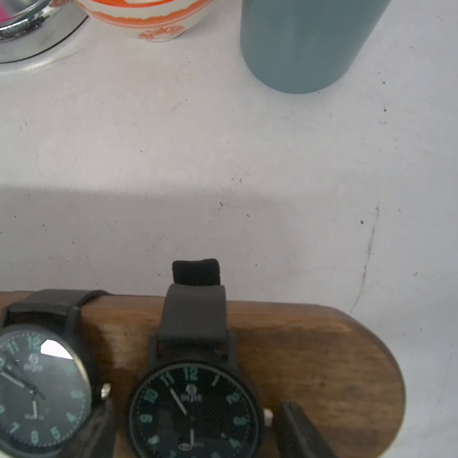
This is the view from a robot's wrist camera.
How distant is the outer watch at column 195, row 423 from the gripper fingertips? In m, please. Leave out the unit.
0.006
